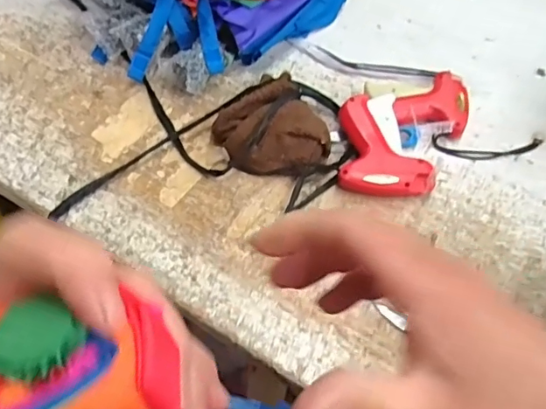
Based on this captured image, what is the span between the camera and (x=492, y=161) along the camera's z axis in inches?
24.13

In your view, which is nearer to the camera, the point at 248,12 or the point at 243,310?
the point at 243,310

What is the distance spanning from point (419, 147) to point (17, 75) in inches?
20.05

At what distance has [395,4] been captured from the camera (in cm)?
80.2

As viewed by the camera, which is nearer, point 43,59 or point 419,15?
point 43,59

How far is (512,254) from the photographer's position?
53.6 cm

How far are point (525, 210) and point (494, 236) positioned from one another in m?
0.056

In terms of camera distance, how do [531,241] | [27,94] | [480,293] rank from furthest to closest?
1. [27,94]
2. [531,241]
3. [480,293]

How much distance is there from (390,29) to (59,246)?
70.9cm

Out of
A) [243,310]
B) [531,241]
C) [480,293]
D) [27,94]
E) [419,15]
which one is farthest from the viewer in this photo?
[419,15]

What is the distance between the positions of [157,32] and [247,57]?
0.379ft

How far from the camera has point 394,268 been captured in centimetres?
19.0

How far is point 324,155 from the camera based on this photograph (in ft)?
1.935

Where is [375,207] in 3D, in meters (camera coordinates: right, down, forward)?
(0.110, 0.003, 0.568)

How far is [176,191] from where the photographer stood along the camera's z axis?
1.852 ft

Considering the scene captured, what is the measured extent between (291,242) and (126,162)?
41.9 cm

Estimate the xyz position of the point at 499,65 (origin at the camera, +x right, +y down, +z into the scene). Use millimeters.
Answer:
(311, -191, 730)

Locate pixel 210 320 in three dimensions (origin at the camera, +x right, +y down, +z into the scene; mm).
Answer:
(-57, 105, 479)

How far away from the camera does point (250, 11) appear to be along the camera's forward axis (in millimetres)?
669

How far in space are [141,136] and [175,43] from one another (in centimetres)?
14.6

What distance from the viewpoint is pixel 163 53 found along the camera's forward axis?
67.5 cm

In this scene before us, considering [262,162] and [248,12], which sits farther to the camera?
[248,12]

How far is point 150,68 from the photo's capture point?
668 millimetres
